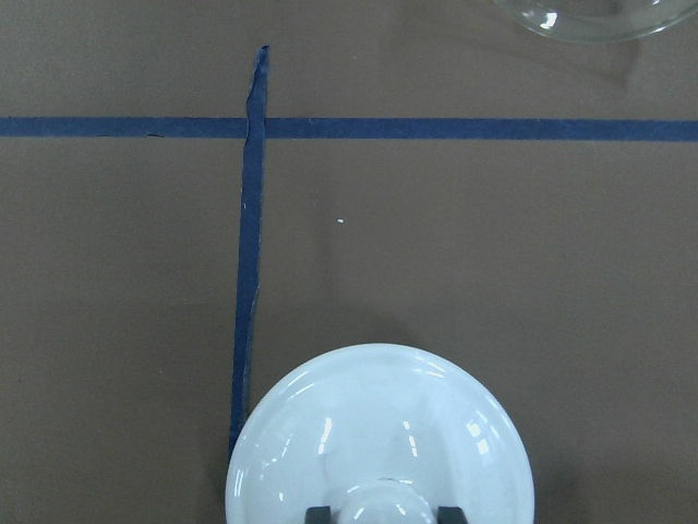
> The point at (334, 447) or the point at (606, 71), which one's closer?
[1] the point at (606, 71) [2] the point at (334, 447)
2
> Checking: how far is the point at (614, 171) from the point at (606, 71)?
[1] 0.05 m [2] 0.02 m [3] 0.10 m [4] 0.21 m
1
> From the camera, how far is the point at (347, 341)?
[1] 0.70 m [2] 0.22 m [3] 0.39 m [4] 0.12 m
2
> Camera-to-point at (274, 146) range?
[1] 0.23 m [2] 0.06 m [3] 0.11 m
1
> What's the depth to the point at (614, 171)?
[1] 0.12 m [2] 0.22 m
2
> What distance is the point at (519, 335) from the camera at?
[1] 0.21 m [2] 0.13 m
1
> i need the depth for the point at (204, 344)
[1] 0.22 m [2] 0.13 m
1
> What's the spatial distance between the point at (334, 447) and the point at (204, 344)?
[1] 0.14 m [2] 0.07 m [3] 0.04 m [4] 0.29 m
2
